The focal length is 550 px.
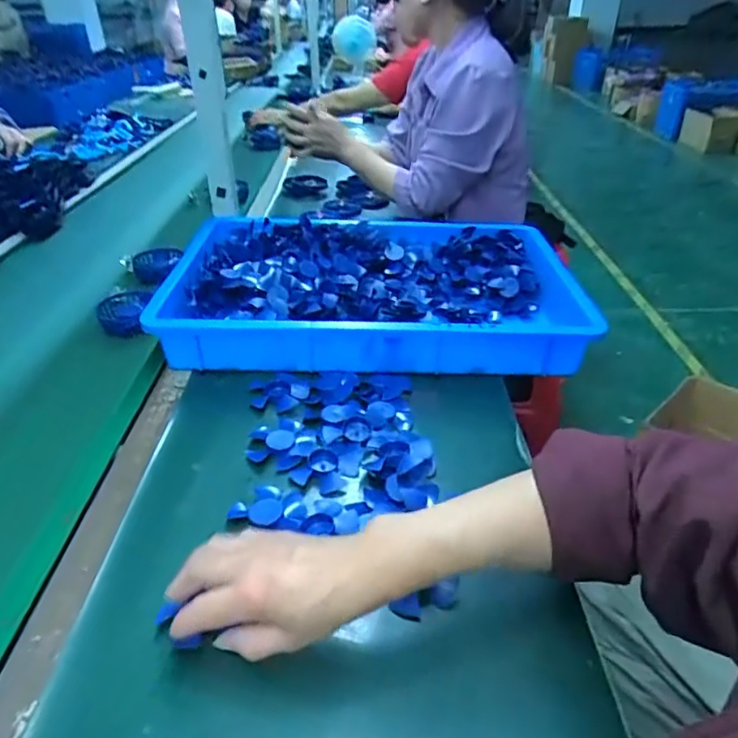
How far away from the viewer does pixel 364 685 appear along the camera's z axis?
390 mm

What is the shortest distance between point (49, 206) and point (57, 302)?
0.645 feet

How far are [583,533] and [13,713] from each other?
0.411 metres

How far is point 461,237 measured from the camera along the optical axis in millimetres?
918

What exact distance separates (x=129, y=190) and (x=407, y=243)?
0.701 m

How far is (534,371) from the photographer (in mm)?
698

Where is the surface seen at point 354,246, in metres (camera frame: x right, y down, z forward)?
(-0.024, -0.203, 0.913)

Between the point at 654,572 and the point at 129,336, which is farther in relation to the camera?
the point at 129,336

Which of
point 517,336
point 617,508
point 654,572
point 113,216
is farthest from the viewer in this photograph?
point 113,216

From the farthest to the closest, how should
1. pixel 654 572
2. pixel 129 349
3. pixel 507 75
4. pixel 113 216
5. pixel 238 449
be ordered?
pixel 113 216, pixel 507 75, pixel 129 349, pixel 238 449, pixel 654 572

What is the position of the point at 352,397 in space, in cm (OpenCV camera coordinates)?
(-2.0, 3.4, 66.0)

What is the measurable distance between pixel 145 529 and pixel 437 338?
378mm

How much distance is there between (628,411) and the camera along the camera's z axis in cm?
169.6

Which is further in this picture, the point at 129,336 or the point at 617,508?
the point at 129,336

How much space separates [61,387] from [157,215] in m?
0.621

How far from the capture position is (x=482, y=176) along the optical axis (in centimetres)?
117.6

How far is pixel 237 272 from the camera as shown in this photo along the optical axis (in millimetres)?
780

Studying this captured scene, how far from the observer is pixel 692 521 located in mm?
304

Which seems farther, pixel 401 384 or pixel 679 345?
pixel 679 345

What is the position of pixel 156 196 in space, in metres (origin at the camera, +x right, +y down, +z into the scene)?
(-0.481, -0.389, 1.245)

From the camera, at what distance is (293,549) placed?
37.8 cm

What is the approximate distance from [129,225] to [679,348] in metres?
1.816

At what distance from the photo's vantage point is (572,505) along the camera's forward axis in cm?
39.1
